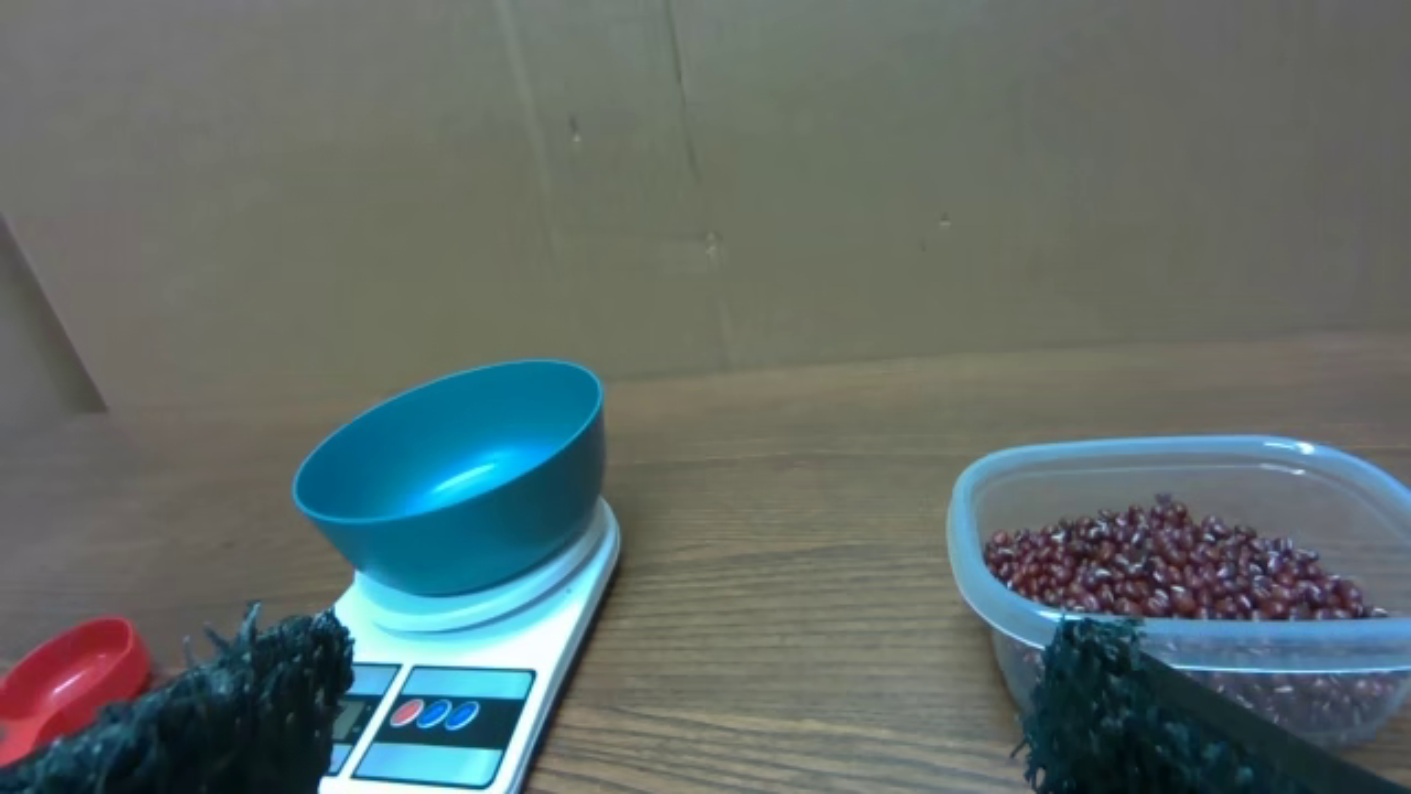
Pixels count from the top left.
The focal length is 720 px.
Quick check: width of the bowl near (464,431)? Tell me briefly. About 13.7 centimeters.
Pick the farther one: the white scale or the bowl near (464,431). Tell me briefly. The bowl is further away.
